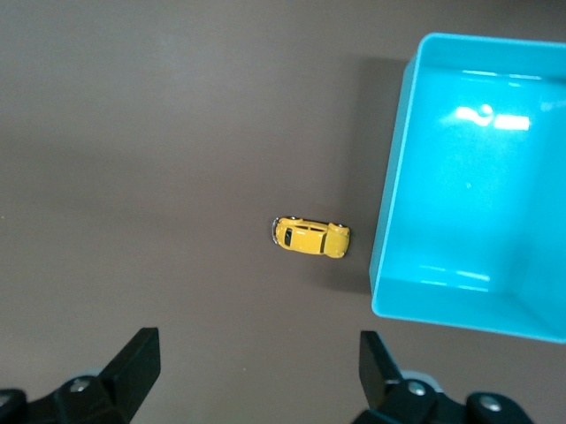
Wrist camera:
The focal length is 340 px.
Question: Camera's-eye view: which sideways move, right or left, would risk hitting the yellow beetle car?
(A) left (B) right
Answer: (B)

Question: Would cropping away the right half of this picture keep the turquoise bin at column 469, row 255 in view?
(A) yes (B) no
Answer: (B)

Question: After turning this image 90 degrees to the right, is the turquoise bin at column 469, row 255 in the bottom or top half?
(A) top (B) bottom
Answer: (B)

